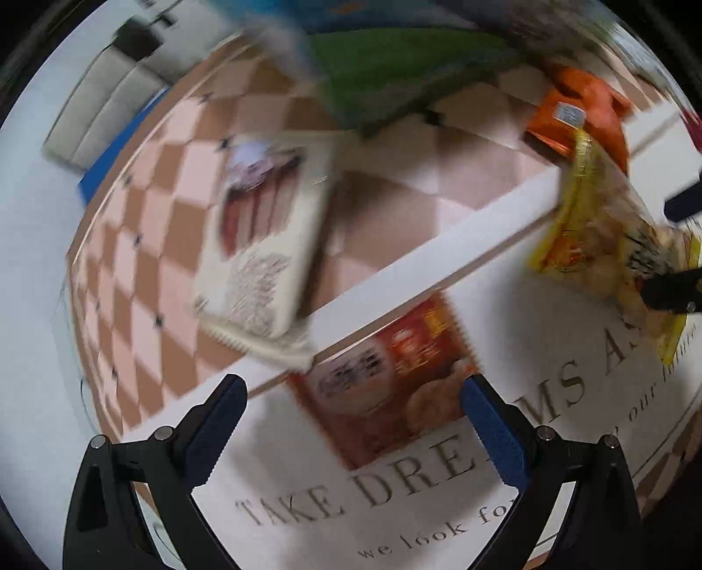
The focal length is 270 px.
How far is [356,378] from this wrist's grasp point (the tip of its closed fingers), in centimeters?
0.6

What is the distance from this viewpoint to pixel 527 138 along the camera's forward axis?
111 mm

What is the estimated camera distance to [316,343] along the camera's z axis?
0.137 metres

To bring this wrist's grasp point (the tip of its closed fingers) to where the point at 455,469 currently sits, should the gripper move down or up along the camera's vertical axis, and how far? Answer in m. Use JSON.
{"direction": "down", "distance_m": 0.060}

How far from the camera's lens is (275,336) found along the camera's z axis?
0.444 feet

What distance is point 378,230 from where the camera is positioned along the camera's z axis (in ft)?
0.431

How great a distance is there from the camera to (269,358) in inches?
5.43

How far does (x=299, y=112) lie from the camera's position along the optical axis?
0.469ft

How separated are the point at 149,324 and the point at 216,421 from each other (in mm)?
150

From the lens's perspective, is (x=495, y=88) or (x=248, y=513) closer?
(x=495, y=88)

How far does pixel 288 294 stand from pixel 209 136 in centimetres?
15.4

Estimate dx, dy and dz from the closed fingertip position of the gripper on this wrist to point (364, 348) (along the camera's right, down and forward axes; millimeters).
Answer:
(6, -10, 1)

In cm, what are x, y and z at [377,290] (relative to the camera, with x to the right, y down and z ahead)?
(1.2, -0.4, 13.1)

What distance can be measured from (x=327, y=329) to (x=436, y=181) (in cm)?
9.5

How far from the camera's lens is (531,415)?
0.110 m

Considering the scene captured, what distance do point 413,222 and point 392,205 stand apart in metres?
0.014

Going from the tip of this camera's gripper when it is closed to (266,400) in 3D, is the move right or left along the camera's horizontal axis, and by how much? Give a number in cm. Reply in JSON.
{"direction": "left", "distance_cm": 5.0}

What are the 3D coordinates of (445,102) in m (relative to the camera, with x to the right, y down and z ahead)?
(0.055, -0.117, 0.122)

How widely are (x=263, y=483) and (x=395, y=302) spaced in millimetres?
151

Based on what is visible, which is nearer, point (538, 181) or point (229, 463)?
point (538, 181)

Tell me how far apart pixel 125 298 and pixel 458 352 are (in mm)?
270

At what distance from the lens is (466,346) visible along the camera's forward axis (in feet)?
0.394

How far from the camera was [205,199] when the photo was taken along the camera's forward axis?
159 mm

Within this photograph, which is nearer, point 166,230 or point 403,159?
point 403,159

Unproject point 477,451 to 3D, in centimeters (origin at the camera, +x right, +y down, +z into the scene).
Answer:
(6.7, 8.3, 11.7)
